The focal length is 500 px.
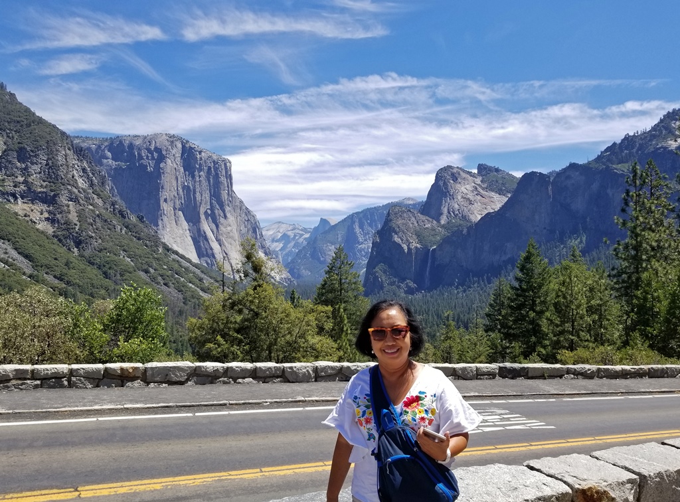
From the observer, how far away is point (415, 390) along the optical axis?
301 cm

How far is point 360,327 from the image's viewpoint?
3596mm

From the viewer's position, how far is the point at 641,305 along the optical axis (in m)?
37.3

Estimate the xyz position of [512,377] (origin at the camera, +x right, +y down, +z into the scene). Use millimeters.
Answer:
(5608, 4101, 16359)

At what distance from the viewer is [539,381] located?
52.8 feet

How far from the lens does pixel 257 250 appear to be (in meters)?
30.0

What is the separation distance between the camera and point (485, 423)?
1098 cm

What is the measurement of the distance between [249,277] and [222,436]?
20966 millimetres

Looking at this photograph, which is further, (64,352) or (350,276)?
(350,276)

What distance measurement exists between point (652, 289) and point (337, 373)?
3072 cm

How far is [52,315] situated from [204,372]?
1699cm

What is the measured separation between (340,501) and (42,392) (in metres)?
9.44

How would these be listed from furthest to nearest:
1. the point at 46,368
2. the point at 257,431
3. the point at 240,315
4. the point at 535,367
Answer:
1. the point at 240,315
2. the point at 535,367
3. the point at 46,368
4. the point at 257,431

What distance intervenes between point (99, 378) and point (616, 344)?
37116mm

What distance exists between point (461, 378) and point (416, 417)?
1328 cm

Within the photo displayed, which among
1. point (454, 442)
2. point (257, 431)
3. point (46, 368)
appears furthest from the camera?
point (46, 368)

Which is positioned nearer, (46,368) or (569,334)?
(46,368)

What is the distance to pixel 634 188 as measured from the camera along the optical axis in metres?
49.6

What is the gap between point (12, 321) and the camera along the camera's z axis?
20.5 meters

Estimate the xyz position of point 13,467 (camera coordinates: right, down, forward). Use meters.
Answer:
(-4.41, 2.92, 6.82)

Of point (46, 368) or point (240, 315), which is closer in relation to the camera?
point (46, 368)

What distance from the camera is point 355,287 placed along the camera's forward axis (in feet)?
173

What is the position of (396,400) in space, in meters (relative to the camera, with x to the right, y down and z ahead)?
(0.34, 0.89, 3.02)
